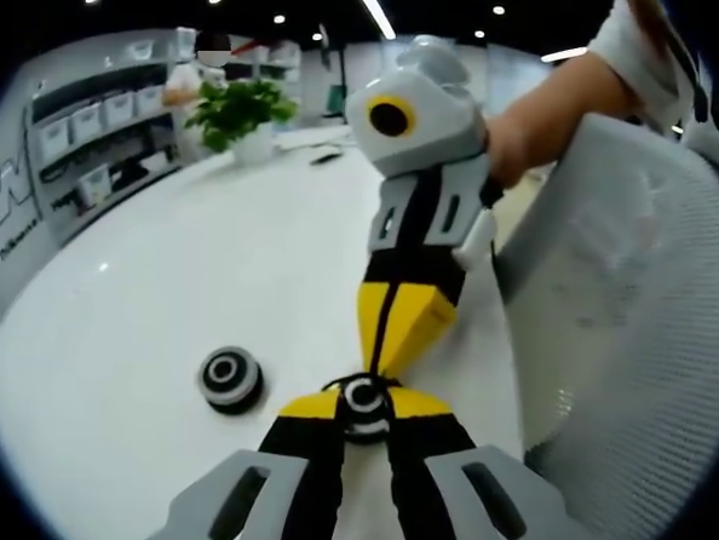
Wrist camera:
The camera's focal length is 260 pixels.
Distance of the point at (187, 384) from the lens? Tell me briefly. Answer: 5.5in.
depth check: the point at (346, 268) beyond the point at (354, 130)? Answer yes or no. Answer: yes
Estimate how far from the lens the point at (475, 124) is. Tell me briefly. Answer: The point at (475, 124) sits about 4.7in away.
